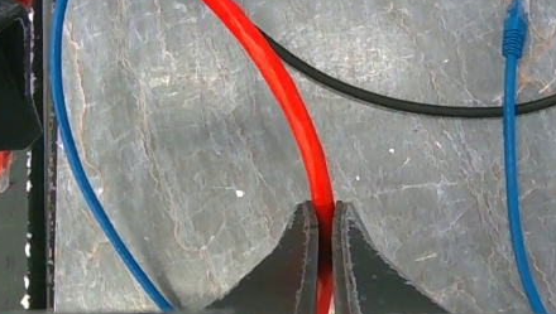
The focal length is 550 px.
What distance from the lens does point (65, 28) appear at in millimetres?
380

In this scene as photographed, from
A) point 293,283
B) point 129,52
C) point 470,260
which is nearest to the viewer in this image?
point 293,283

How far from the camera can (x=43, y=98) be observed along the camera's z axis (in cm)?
38.1

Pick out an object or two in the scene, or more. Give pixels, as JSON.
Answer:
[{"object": "red cable", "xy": [217, 10]}]

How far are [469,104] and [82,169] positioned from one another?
0.232 m

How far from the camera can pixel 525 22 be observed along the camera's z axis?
0.304m

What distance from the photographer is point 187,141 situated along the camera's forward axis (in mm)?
352

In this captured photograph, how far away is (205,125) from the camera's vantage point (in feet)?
1.150

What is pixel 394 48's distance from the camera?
326 millimetres

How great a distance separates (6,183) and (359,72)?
0.243 m

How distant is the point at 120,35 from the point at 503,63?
0.244 metres

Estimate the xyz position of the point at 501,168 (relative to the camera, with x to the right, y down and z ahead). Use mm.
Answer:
(130, 7, 305)

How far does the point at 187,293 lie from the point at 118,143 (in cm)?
10.6

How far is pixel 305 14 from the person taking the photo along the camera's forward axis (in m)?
0.341

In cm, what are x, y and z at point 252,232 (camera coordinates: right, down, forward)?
(-1.5, 4.6, 33.8)

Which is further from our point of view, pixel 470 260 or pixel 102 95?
pixel 102 95

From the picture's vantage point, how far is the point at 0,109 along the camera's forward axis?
0.220 meters

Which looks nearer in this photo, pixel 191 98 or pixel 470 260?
pixel 470 260
